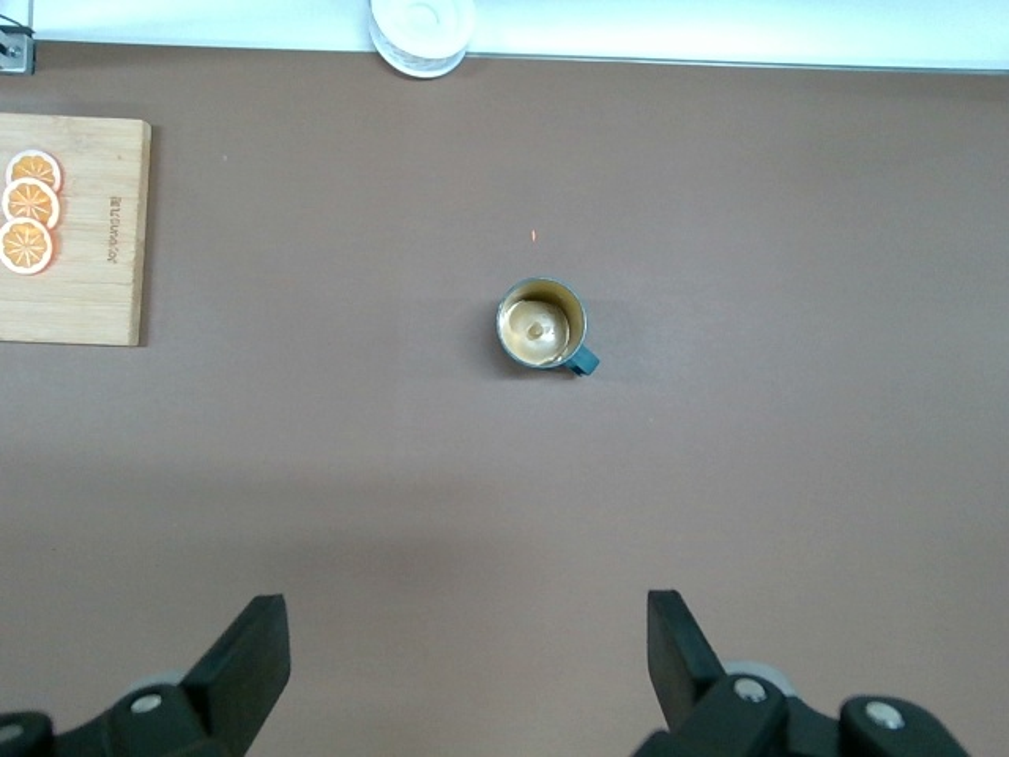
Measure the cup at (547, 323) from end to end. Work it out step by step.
Real size ≈ 9.3 cm
Edges: (547, 278), (547, 368)
Apparent size = 368 − 278 = 90 px
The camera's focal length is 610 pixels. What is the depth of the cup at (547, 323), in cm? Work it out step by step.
Distance = focal length × real size ÷ apparent size = 610 × 9.3 ÷ 90 = 63.0 cm
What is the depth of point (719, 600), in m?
0.64
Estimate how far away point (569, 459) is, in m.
0.64
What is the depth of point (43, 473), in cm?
64.3
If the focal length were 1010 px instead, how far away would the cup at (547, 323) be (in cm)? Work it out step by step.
Distance = focal length × real size ÷ apparent size = 1010 × 9.3 ÷ 90 = 104.4 cm
